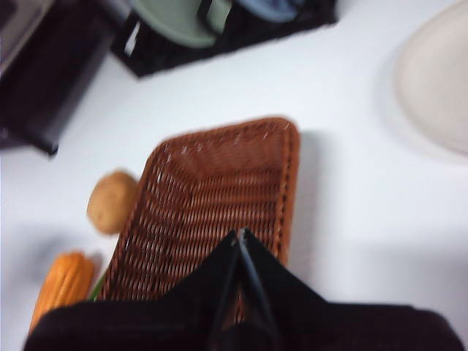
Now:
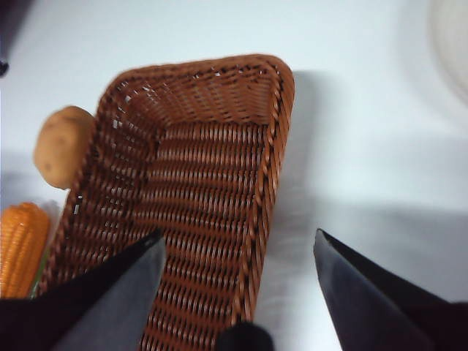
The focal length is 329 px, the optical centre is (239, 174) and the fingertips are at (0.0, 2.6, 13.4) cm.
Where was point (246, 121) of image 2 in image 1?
[264, 167]
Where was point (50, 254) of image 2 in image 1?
[104, 281]
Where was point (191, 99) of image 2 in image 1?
[219, 155]
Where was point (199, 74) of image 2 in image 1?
[226, 135]
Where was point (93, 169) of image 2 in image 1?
[142, 212]
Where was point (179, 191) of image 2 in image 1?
[211, 228]
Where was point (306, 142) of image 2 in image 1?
[312, 181]
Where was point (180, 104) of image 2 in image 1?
[210, 159]
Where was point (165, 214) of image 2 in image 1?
[200, 248]
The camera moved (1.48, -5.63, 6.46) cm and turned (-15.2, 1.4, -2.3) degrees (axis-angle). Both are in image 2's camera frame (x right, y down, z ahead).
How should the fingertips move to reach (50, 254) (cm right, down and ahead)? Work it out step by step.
Same point in image 1: (104, 281)
Lens distortion: small
With the camera's turn undone = (104, 281) rotated by (15.2, -1.4, 2.3) degrees = (99, 185)
Disparity in y = 185 − 254 = -69 px
Pixels from centre = 185 − 174 = 11 px
Depth = (focal length × move down − pixels from centre × move ahead) ÷ disparity = (329 × (-5.63) − 11 × 6.46) ÷ (-69) = (-1852.27 − 71.06) ÷ (-69) = -1923.33 ÷ (-69) = 27.9 cm
Right of the camera = (x − centre x) × depth ÷ focal length = (50 − 239) × 27.9 ÷ 329 = -16.0 cm
Down from the camera = (y − centre y) × depth ÷ focal length = (254 − 174) × 27.9 ÷ 329 = 6.8 cm
Offset = (right, down, depth) − fingertips = (-16.0, 6.8, 27.9) − (0.0, 2.6, 13.4) = (-16.0, 4.2, 14.5) cm
Between the fingers? no
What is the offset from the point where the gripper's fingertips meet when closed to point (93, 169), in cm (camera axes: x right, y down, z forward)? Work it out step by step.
Same point in image 1: (142, 212)
Lens distortion: small
With the camera's turn undone = (142, 212) rotated by (15.2, -1.4, 2.3) degrees = (133, 120)
Disparity in y = 120 − 169 = -49 px
Pixels from centre = 120 − 174 = -54 px
Depth = (focal length × move down − pixels from centre × move ahead) ÷ disparity = (329 × (-5.63) − (-54) × 6.46) ÷ (-49) = (-1852.27 − (-348.84)) ÷ (-49) = -1503.43 ÷ (-49) = 30.7 cm
Right of the camera = (x − centre x) × depth ÷ focal length = (93 − 239) × 30.7 ÷ 329 = -13.6 cm
Down from the camera = (y − centre y) × depth ÷ focal length = (169 − 174) × 30.7 ÷ 329 = -0.5 cm
Offset = (right, down, depth) − fingertips = (-13.6, -0.5, 30.7) − (0.0, 2.6, 13.4) = (-13.6, -3.1, 17.3) cm
Between the fingers? no
